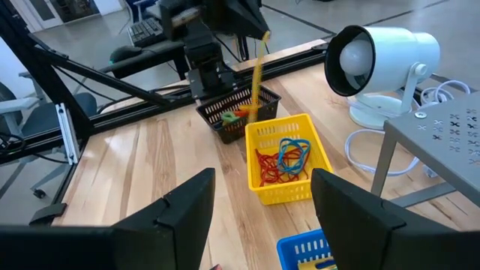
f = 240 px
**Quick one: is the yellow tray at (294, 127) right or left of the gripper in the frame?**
right

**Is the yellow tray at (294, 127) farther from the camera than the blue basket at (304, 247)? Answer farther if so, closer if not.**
farther

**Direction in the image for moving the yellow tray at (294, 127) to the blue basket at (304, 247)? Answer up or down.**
down

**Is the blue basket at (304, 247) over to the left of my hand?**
No.

